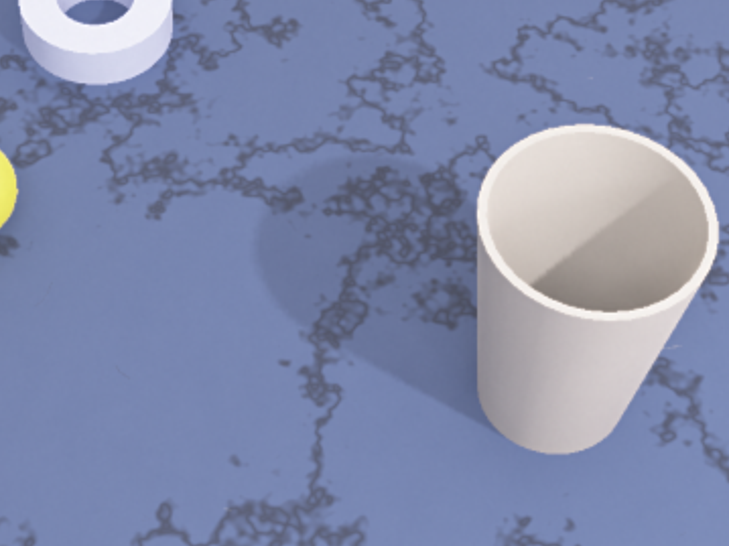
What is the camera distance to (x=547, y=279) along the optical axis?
0.698 metres

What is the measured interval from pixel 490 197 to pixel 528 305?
1.68 inches

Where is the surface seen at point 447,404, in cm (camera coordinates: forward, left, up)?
(70.2, -3.1, -4.8)

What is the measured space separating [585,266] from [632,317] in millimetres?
93

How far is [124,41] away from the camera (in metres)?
0.767

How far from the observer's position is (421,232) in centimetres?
74.6

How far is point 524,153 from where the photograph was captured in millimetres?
638

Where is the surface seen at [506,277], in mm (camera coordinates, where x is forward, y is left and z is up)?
(606, -45, -1)

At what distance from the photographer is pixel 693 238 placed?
2.086 feet

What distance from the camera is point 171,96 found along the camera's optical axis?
77.7 cm

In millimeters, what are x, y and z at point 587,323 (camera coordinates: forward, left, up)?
(602, -70, -16)

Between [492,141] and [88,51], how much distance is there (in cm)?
16.6

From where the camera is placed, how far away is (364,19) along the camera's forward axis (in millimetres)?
807

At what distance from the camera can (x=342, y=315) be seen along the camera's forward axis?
2.368ft

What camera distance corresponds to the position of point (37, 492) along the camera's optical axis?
26.45 inches
